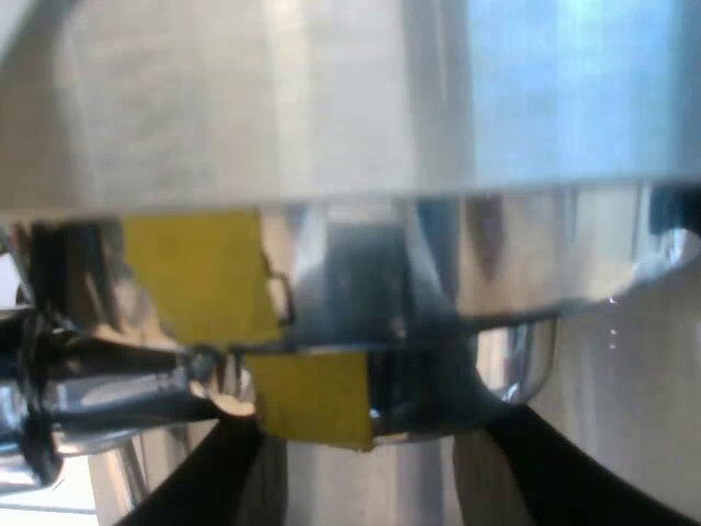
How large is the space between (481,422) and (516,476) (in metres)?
0.01

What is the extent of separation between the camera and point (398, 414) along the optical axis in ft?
0.26

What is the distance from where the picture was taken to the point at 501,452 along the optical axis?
0.08 metres

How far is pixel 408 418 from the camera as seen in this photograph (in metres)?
0.08

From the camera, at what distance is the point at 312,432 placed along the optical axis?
3.18 inches

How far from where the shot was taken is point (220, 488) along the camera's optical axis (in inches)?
3.04

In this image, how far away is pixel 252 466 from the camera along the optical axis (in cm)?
8.3

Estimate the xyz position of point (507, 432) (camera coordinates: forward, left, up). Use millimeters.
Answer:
(87, -19, -20)

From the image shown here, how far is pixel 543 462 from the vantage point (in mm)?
80

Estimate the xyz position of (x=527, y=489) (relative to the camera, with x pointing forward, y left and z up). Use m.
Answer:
(0.076, -0.019, -0.024)

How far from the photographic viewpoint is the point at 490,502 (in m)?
0.09

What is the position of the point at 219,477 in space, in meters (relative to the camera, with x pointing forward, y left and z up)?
(0.079, 0.017, -0.024)

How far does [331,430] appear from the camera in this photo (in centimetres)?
8.0
